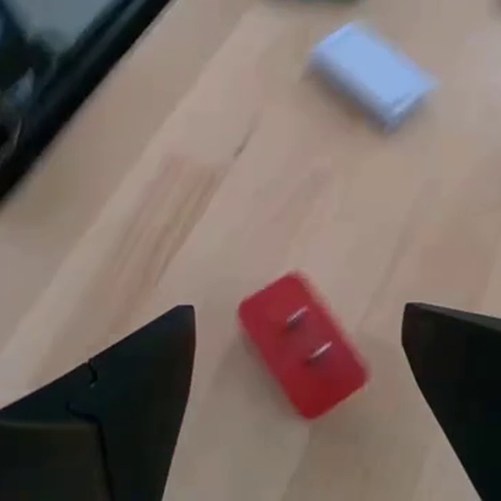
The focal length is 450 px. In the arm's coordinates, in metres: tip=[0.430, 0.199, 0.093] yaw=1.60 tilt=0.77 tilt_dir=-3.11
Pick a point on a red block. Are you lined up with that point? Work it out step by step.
Red block: pixel (302, 344)
Spot straight below the gripper: (296, 360)
Offset right in the image ≈ 0.002 m
Offset up in the image ≈ 0.005 m
Image right, in the arm's axes = (cos(yaw), sin(yaw)) = (cos(1.60), sin(1.60)) = (-0.029, 1.000)
Image up, in the arm's axes = (-sin(yaw), cos(yaw)) = (-1.000, -0.029)
Move = offset right × image right + offset up × image up = 0.002 × (-0.029, 1.000) + 0.005 × (-1.000, -0.029) = (-0.005, 0.002) m
Goal = tip + move = (0.430, 0.199) + (-0.005, 0.002) = (0.425, 0.201) m
Distance to move = √((-0.005)² + 0.002²) = 0.005 m
Lined up (within 0.02 m)? 0.005 < 0.02, so yes
